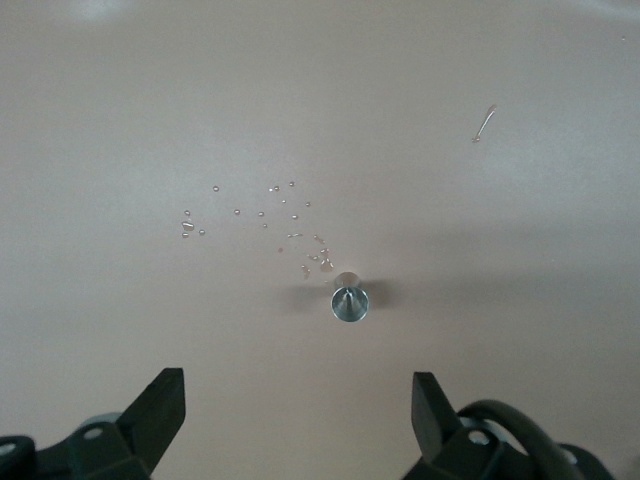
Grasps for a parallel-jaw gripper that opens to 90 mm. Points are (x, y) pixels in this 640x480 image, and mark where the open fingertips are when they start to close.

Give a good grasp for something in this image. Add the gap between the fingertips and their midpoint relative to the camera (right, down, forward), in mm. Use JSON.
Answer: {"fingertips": [[324, 303], [373, 295]], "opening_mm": 69, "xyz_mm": [36, 77, 541]}

